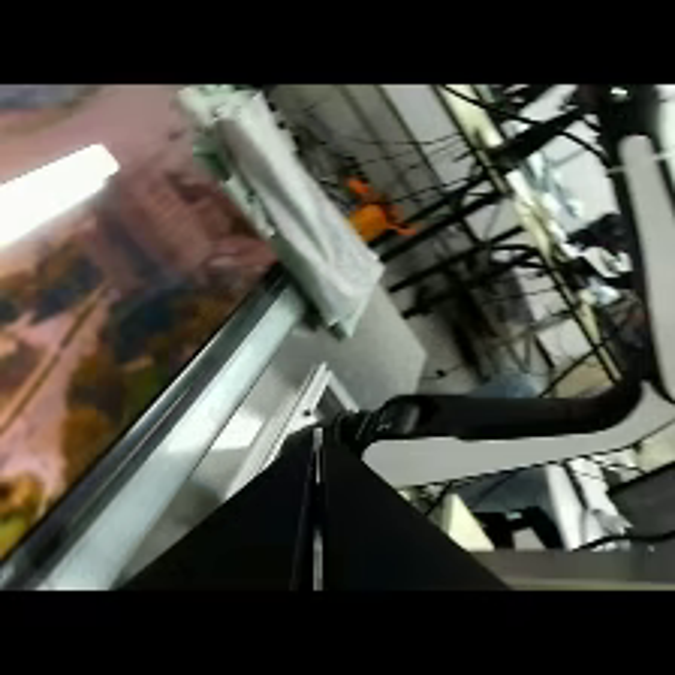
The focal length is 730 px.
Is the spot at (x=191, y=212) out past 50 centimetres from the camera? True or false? true
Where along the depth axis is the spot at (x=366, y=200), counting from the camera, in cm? 286.5
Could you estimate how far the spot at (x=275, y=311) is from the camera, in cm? 88.1
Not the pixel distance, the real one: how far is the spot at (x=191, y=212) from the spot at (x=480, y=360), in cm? 311.6
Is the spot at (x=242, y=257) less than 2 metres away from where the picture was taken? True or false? true
